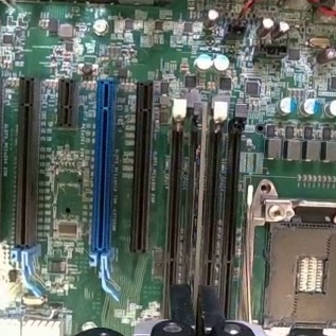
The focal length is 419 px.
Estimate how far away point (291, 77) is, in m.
0.225
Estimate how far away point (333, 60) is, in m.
0.224
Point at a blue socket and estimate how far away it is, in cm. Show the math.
Position in the image: (104, 164)
Edges: (101, 256), (106, 79)
Span in the image = √((106 - 101)² + (256 - 79)²) = 177 px
Actual span ≈ 9.1 cm
Depth = focal length × actual span / span in the image = 419 × 9.1 / 177 = 21.5 cm
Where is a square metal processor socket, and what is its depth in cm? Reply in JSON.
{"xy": [314, 260], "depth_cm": 22.9}
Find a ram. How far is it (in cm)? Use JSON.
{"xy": [199, 198], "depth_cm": 22.4}
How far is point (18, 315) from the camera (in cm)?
22.9
